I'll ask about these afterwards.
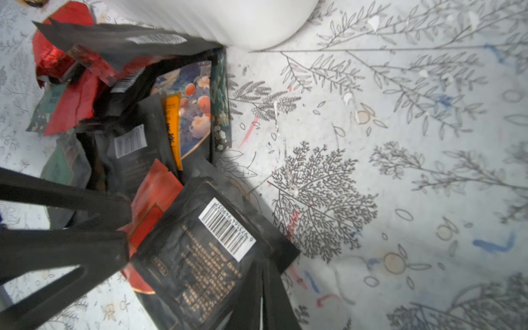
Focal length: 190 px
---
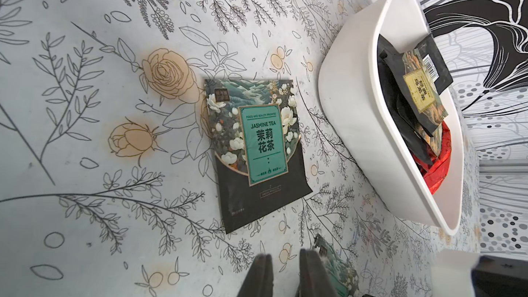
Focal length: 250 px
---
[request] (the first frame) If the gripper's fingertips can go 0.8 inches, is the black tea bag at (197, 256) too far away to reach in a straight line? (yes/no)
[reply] yes
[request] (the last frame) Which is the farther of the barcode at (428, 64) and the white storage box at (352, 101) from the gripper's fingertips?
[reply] the barcode
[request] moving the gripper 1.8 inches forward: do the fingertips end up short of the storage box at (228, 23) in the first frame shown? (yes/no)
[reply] yes
